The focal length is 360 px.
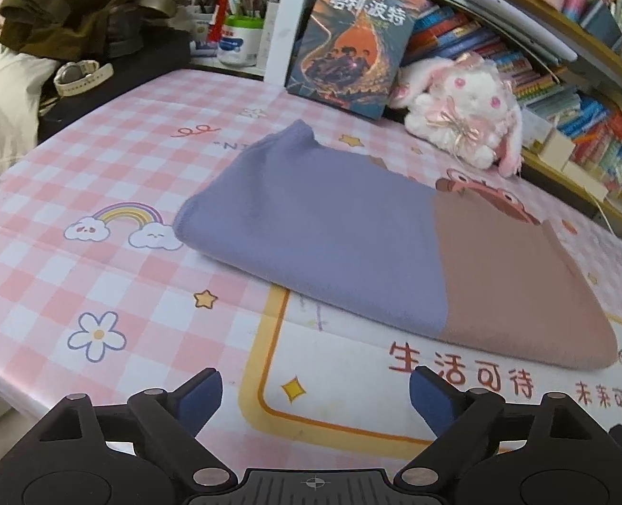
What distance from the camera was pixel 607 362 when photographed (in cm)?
23.1

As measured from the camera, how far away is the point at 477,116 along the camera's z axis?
47.3 centimetres

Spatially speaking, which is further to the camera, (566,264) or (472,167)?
(472,167)

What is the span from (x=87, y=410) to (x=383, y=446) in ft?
0.53

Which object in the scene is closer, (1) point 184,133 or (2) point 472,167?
(1) point 184,133

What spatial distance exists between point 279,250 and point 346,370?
0.09m

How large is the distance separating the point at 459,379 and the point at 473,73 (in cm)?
45.2

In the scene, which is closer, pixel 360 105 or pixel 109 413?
pixel 109 413

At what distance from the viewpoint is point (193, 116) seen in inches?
16.68

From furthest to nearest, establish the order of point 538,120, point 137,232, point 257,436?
point 538,120, point 137,232, point 257,436

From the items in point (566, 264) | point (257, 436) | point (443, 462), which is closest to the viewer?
point (443, 462)

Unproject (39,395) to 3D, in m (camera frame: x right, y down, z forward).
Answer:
(-0.157, 0.077, 0.148)

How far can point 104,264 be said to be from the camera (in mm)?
227

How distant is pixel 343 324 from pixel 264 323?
5.4cm

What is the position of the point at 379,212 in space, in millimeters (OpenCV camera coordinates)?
(63, -38, 326)

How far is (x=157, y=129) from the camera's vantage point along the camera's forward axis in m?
0.38

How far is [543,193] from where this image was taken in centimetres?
55.8

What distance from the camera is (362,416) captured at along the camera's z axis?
0.19 meters

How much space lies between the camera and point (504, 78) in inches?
18.03

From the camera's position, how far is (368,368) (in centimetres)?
21.7

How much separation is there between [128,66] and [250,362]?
1.610ft

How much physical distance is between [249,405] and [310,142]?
0.29 m

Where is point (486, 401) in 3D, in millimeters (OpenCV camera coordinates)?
(49, 41, 85)
